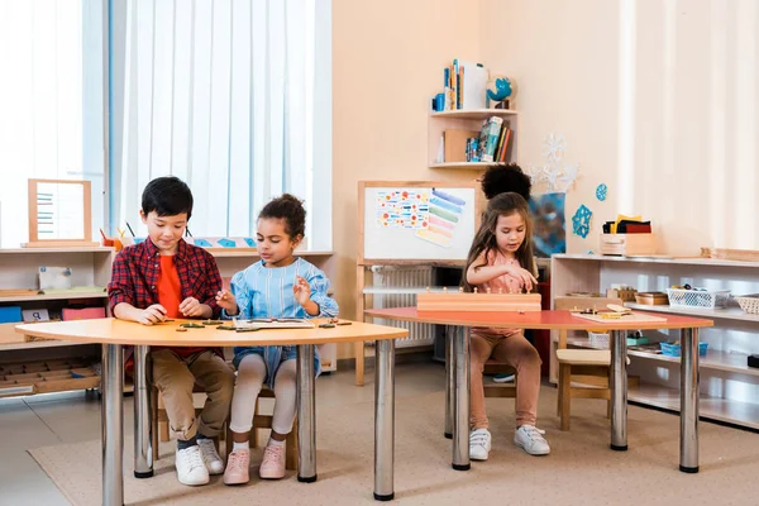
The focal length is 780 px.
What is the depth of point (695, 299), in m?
3.848
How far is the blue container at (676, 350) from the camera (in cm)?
396.4
